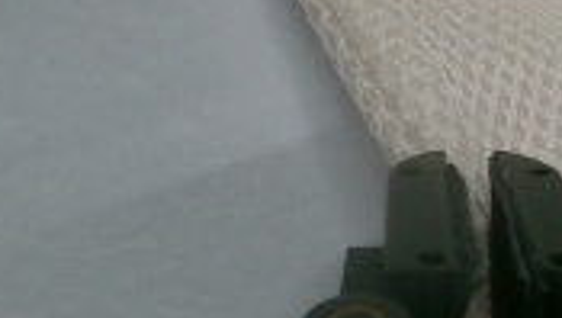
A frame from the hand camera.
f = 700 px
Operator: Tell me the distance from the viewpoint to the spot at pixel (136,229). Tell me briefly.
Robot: Depth: 11.8 cm.
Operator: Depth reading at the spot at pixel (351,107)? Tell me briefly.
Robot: Close to 11.2 cm.
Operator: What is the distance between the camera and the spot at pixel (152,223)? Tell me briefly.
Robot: Estimated at 11.8 cm.
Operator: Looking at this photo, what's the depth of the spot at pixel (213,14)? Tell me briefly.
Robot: Around 13.2 cm.
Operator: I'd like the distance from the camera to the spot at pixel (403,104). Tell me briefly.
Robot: The depth is 11.0 cm.
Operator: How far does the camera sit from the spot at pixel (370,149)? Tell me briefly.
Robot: Roughly 11.1 cm from the viewpoint.
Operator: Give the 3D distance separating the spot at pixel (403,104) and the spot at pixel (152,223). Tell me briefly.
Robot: Straight line: 4.5 cm.
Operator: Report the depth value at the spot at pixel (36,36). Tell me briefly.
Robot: Close to 12.6 cm.
